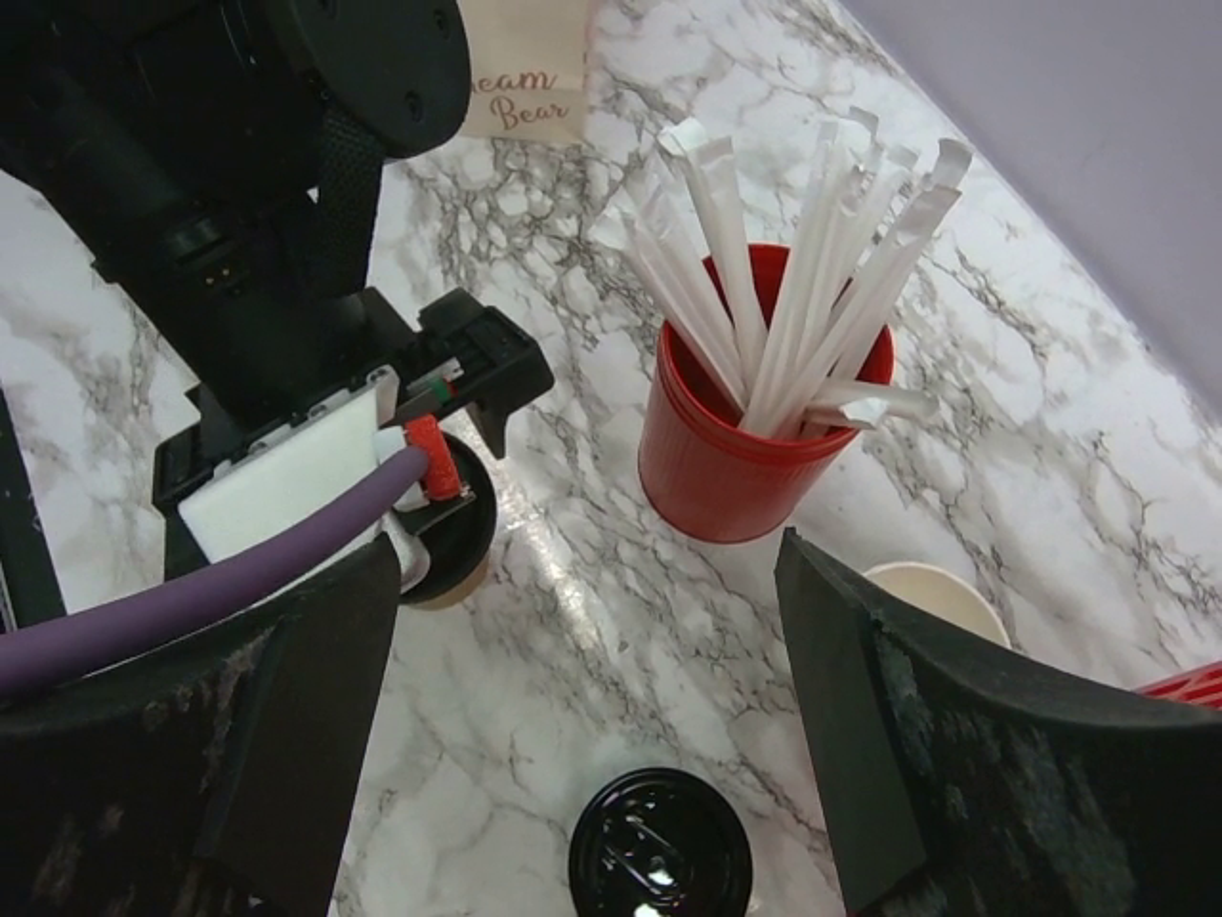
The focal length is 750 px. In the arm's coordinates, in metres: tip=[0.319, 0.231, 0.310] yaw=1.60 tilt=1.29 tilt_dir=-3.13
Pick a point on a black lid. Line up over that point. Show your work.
Black lid: at (659, 841)
Going straight down, the gripper lands at: (576, 712)
Gap right in the image ≈ 0.042 m
Gap up in the image ≈ -0.065 m
Image right, in the arm's axes = (cos(yaw), sin(yaw)) = (cos(1.60), sin(1.60)) = (-0.029, 1.000)
Image up, in the arm's axes = (-sin(yaw), cos(yaw)) = (-1.000, -0.029)
Move = gap right * image right + gap up * image up = 0.042 * (-0.029, 1.000) + (-0.065) * (-1.000, -0.029) = (0.064, 0.044) m
New position = tip + move = (0.319, 0.231) + (0.064, 0.044) = (0.383, 0.275) m
Length of the move = sqrt(0.064^2 + 0.044^2) = 0.078 m
Lined up to begin with (within 0.02 m)? 0.078 >= 0.02, so no
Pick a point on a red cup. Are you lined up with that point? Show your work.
Red cup: at (718, 482)
Going straight down, the gripper lands at: (576, 712)
Gap right in the image ≈ 0.068 m
Gap up in the image ≈ 0.098 m
Image right, in the arm's axes = (cos(yaw), sin(yaw)) = (cos(1.60), sin(1.60)) = (-0.029, 1.000)
Image up, in the arm's axes = (-sin(yaw), cos(yaw)) = (-1.000, -0.029)
Move = gap right * image right + gap up * image up = 0.068 * (-0.029, 1.000) + 0.098 * (-1.000, -0.029) = (-0.100, 0.065) m
New position = tip + move = (0.319, 0.231) + (-0.100, 0.065) = (0.219, 0.296) m
Length of the move = sqrt((-0.100)^2 + 0.065^2) = 0.119 m
Lined up (within 0.02 m)? 0.119 >= 0.02, so no
